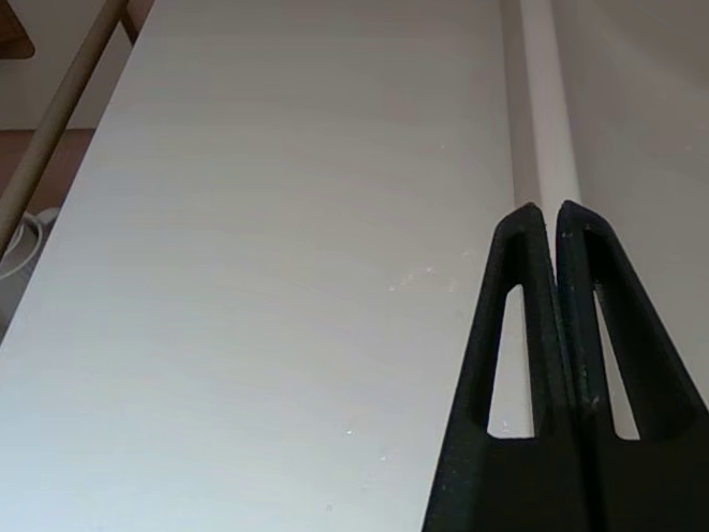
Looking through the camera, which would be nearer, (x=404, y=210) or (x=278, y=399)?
(x=278, y=399)

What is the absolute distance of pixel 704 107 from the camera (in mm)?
418

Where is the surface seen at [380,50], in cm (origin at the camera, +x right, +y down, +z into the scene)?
(1.6, -12.9, 41.8)

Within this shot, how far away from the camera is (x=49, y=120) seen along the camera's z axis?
0.426m

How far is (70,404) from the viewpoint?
0.959 feet

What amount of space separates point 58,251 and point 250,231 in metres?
0.085

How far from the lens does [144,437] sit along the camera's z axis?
27.9 centimetres

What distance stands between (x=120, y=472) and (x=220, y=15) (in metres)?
0.295

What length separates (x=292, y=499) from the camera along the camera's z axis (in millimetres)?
255

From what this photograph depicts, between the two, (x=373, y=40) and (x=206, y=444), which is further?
(x=373, y=40)

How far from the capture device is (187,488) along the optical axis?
0.263 meters

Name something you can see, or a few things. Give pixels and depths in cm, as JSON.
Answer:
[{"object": "counter", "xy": [282, 238], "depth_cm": 33.3}]

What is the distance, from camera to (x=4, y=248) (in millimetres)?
381

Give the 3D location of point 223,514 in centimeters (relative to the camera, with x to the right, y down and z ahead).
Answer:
(-4.5, 8.7, 25.6)

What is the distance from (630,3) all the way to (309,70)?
0.649ft

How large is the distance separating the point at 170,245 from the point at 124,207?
0.116 ft

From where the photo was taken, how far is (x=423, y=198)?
34.0cm

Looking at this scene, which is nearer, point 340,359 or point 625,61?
point 340,359
